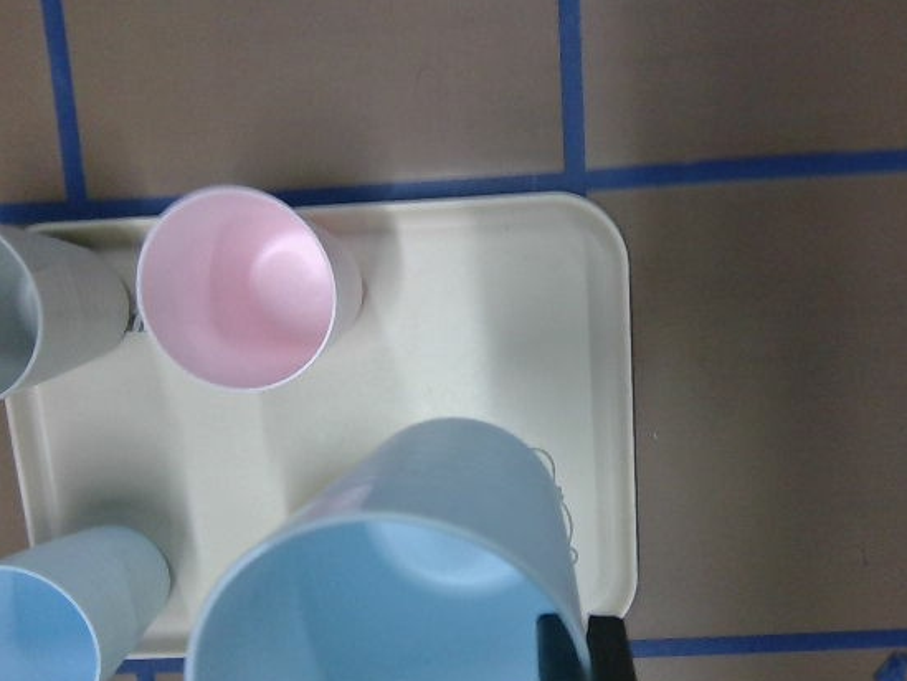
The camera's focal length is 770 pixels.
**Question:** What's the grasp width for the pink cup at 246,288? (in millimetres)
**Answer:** 98 millimetres

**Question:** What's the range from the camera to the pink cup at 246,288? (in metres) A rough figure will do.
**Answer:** 0.37 metres

